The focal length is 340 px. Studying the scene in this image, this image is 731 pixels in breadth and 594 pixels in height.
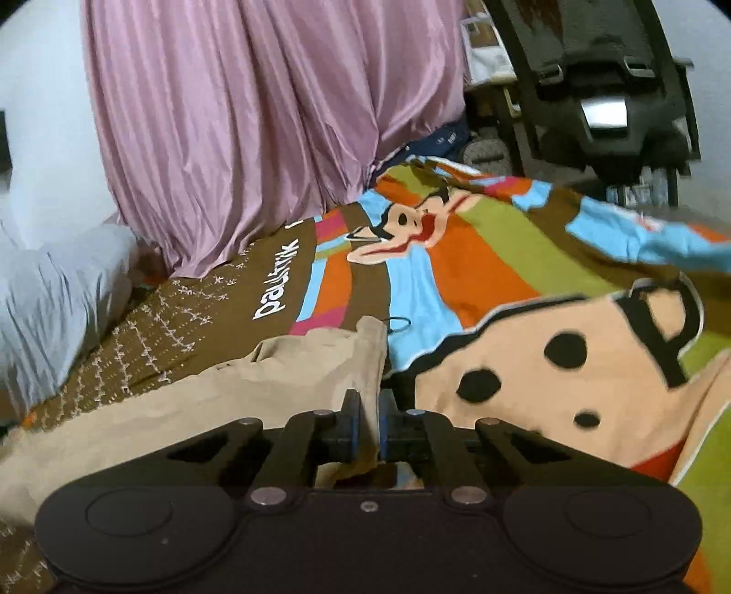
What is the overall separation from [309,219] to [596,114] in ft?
3.008

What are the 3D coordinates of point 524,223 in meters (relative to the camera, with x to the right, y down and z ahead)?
(0.215, -0.128, 0.431)

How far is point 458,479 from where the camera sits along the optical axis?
6.1cm

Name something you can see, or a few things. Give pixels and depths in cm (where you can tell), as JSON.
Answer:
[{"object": "pale blue pillow", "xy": [51, 297]}, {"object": "bedspread", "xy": [479, 256], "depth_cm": 42.0}, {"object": "pink curtain", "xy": [256, 137], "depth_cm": 108.4}]

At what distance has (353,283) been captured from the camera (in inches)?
22.92

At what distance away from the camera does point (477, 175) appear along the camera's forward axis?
71.3 cm

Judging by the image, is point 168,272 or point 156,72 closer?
point 156,72

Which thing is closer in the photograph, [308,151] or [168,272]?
[308,151]

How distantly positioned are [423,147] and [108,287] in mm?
1231

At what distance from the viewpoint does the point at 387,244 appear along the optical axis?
0.700 m

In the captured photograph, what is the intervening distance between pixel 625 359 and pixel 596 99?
751 mm

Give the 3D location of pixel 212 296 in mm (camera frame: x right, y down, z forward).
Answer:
(-392, -47, 787)

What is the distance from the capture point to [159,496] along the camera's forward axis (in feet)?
0.160

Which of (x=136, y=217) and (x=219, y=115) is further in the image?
(x=136, y=217)

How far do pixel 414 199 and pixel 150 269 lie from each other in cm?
123.7

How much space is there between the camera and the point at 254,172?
1.118m

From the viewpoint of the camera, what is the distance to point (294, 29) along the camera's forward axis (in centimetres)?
98.6

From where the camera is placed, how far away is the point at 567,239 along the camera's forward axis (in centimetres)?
37.5
